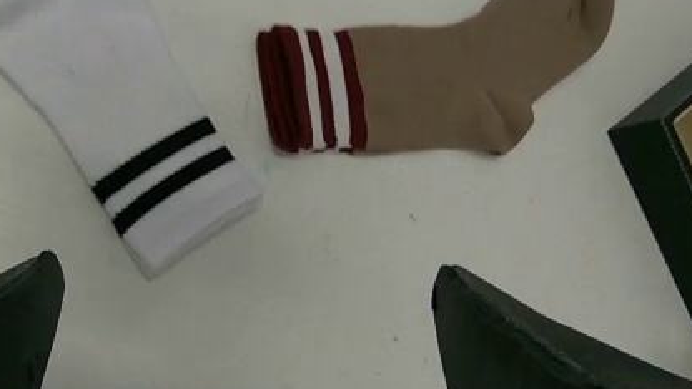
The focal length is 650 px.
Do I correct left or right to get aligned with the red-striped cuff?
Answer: right
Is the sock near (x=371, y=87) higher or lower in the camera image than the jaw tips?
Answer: higher
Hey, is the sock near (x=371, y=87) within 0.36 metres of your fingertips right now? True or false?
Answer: true
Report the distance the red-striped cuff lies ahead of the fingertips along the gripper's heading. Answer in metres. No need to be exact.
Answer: 0.21
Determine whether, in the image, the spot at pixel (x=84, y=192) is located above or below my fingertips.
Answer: above
